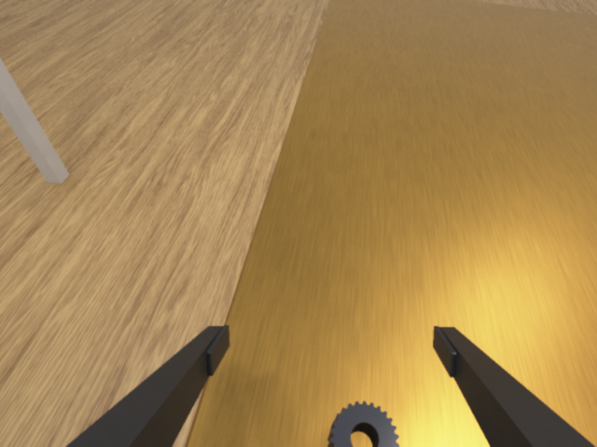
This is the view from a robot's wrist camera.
Operator: Which sits further from the lens, the gear located at x=363, y=424 or point x=564, y=266?
Robot: Point x=564, y=266
Operator: Which is closer to where the photo was taken from, point x=94, y=235 or point x=55, y=429?
Robot: Point x=55, y=429
Operator: Camera distance of point x=260, y=128? No need to be exact.
Robot: 1.54 m
Operator: Tell me: point x=471, y=237 or point x=6, y=348, which is nearer the camera?
Robot: Point x=471, y=237
